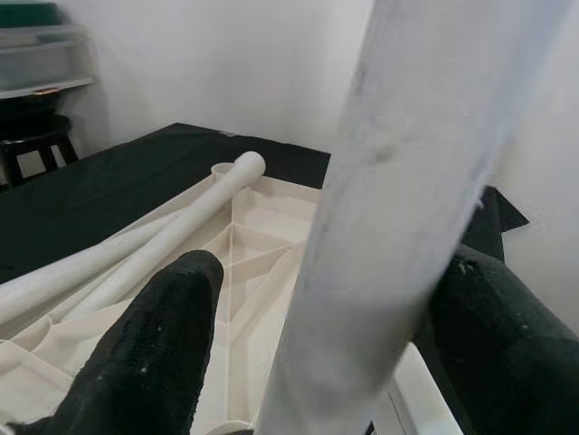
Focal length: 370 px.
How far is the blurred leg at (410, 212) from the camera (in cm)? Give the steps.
True size ≈ 3.0 cm
Opposite edges: (327, 172), (460, 237)
Size in the image = √((460 − 327)² + (237 − 172)²) = 148 px
Depth = focal length × true size ÷ size in the image = 370 × 3.0 ÷ 148 = 7.5 cm
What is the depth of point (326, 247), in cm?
7.6
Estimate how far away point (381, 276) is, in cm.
7.3
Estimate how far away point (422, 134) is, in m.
0.063
